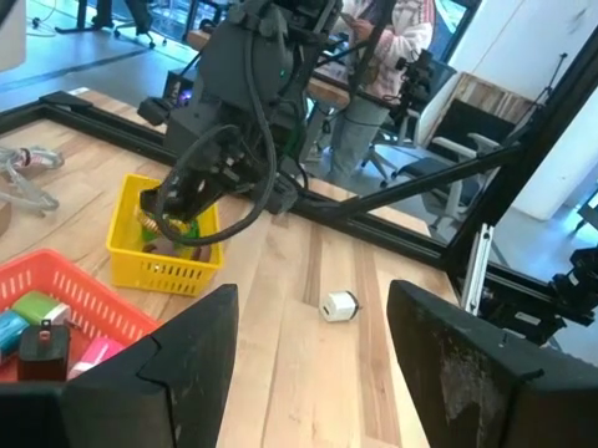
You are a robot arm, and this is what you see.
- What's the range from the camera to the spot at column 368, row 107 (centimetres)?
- 213.4 cm
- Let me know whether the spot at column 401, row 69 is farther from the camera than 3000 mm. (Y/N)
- N
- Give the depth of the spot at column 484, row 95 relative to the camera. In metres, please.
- 3.689 m
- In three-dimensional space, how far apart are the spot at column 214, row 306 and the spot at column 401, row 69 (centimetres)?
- 207.0 cm
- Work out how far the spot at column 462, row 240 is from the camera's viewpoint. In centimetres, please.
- 68.1 cm
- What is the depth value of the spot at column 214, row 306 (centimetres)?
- 8.6 cm
